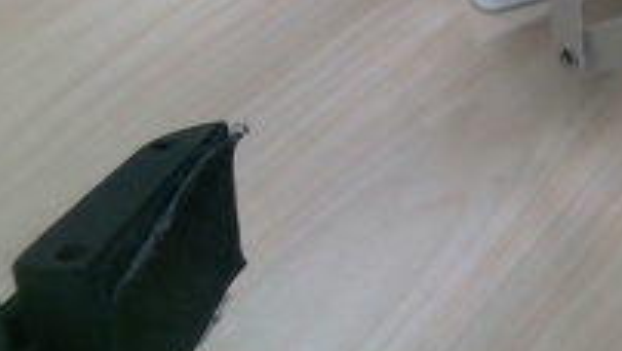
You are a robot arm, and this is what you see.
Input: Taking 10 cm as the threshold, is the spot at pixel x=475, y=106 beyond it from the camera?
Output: Yep
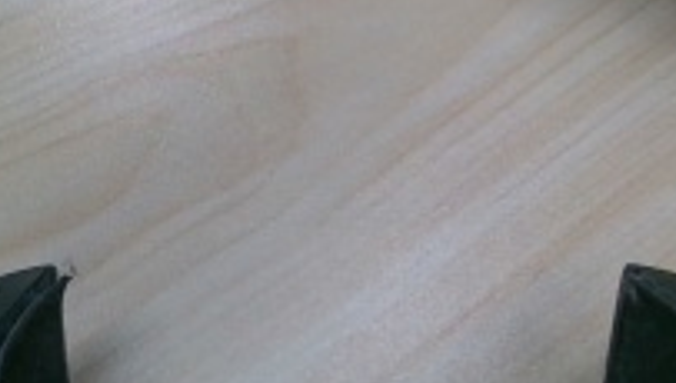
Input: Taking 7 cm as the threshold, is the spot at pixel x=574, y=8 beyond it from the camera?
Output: Yep
